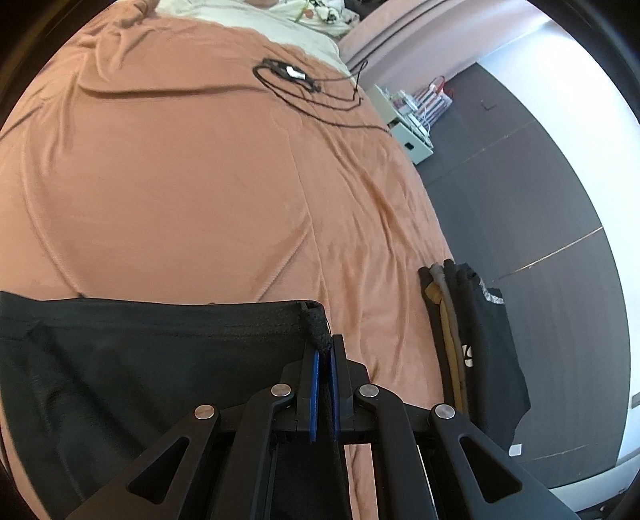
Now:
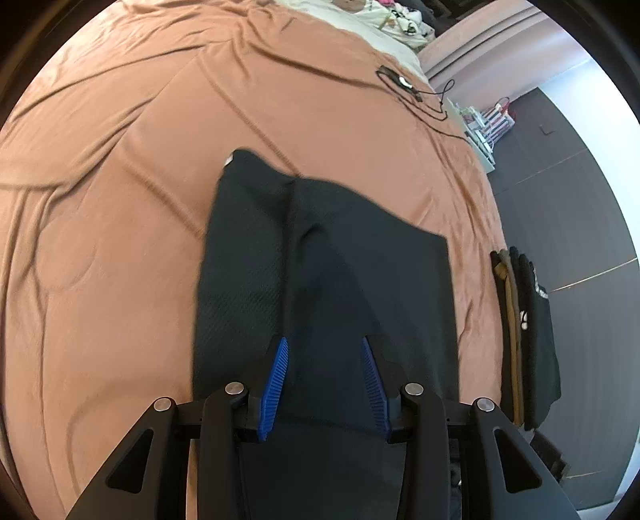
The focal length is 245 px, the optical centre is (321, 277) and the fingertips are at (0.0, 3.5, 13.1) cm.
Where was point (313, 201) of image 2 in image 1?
[56, 340]
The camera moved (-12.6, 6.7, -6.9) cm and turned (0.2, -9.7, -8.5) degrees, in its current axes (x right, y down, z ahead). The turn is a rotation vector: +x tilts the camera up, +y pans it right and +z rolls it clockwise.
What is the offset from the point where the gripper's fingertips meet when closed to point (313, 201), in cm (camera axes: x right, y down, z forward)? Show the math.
Same point in image 1: (56, 340)
Lens distortion: too large to triangulate
Estimated depth ≈ 16.2 cm
Right of the camera ≈ -0.6 cm
Down from the camera ≈ -5.2 cm
Offset = (right, down, depth) − fingertips = (-0.6, -5.2, 16.2) − (0.0, 3.5, 13.1) = (-0.6, -8.7, 3.1) cm
Would closing now pinch that exact spot? no
